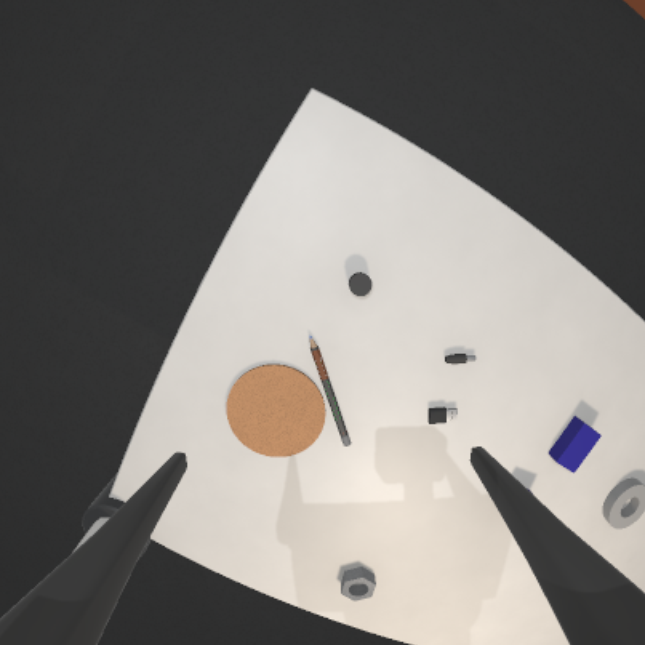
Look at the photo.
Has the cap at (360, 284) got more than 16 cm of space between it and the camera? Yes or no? Yes.
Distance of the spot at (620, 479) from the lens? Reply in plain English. 44.6 cm or so.
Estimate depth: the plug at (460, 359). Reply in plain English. Approximately 40.9 cm.
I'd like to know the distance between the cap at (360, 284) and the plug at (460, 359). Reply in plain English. It's about 12.3 cm.
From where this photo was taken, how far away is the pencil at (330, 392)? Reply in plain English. Approximately 41.9 cm.
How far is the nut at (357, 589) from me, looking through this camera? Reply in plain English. I'd estimate 46.7 cm.
